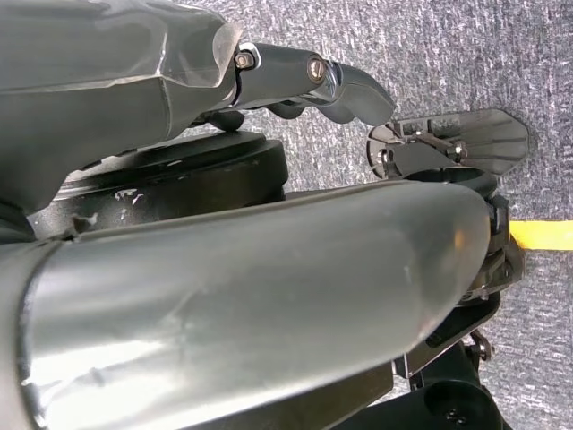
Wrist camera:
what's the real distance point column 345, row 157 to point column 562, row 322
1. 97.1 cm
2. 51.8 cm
2. 51.8 cm
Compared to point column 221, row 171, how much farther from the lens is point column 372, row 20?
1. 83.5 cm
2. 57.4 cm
2. 57.4 cm
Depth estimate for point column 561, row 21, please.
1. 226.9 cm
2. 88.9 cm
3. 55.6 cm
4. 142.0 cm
3. 55.6 cm
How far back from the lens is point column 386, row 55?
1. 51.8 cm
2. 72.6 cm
2. 72.6 cm
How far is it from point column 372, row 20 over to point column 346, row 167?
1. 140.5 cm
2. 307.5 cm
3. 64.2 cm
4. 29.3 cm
4. 29.3 cm
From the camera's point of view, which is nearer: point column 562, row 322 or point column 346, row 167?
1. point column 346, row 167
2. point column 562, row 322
2. point column 562, row 322
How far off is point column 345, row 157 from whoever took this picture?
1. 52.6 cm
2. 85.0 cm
2. 85.0 cm
